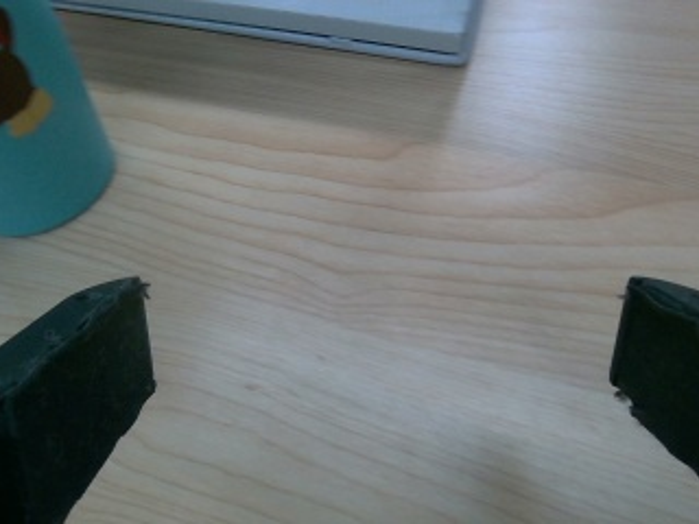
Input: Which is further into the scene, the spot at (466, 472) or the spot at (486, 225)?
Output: The spot at (486, 225)
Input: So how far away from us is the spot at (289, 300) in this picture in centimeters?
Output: 15.2 cm
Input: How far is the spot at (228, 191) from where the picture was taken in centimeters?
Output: 17.8 cm
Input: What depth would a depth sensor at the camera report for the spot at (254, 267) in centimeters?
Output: 15.9 cm
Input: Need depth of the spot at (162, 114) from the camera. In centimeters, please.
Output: 20.3 cm
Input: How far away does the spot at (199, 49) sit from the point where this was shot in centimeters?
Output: 22.9 cm
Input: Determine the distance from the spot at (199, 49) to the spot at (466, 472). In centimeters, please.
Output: 21.7 cm
